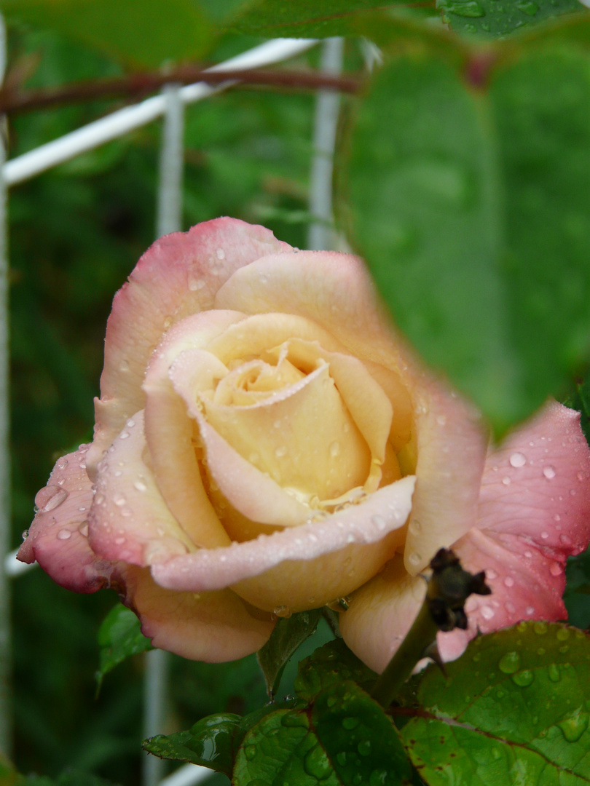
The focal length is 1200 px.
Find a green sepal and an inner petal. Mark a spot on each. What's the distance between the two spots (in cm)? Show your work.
Green sepal: at (285, 645), depth: about 23.1 cm
Inner petal: at (296, 433), depth: about 21.7 cm
Gap across the image: about 4.1 cm
Depth gap = 23.1 - 21.7 = 1.4 cm
Straight-line distance = sqrt(gap across the image^2 + depth gap^2) = sqrt(4.1^2 + 1.4^2) = 4.3 cm
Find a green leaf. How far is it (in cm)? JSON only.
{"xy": [213, 739], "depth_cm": 23.8}
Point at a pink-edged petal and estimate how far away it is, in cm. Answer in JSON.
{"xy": [379, 343], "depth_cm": 21.9}
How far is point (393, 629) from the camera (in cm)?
20.8
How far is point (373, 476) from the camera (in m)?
0.222
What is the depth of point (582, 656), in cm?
21.9
